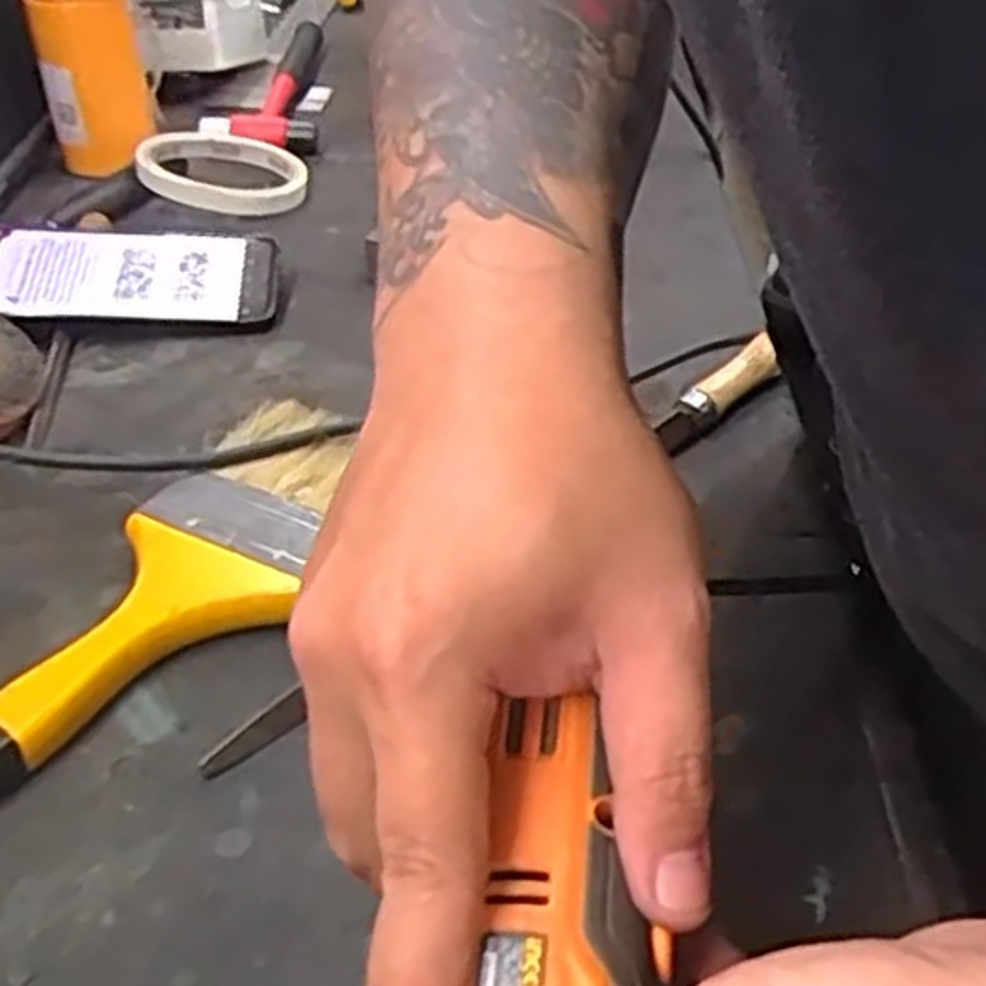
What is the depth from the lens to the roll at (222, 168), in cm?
76.0
